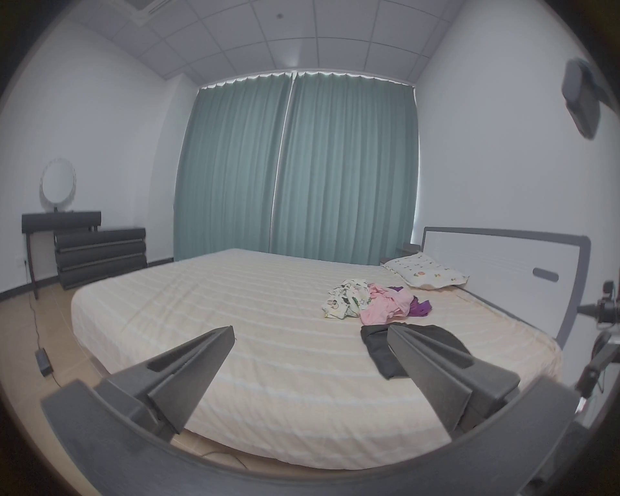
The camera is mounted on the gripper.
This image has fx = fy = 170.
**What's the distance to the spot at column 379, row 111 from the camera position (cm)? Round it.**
~167 cm

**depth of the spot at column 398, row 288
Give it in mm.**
~868 mm

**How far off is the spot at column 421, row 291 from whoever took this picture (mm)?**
~906 mm

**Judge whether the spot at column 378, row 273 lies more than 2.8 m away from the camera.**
no

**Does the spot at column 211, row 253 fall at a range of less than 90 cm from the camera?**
no

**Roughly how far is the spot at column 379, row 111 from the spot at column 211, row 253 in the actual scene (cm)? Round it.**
~291 cm

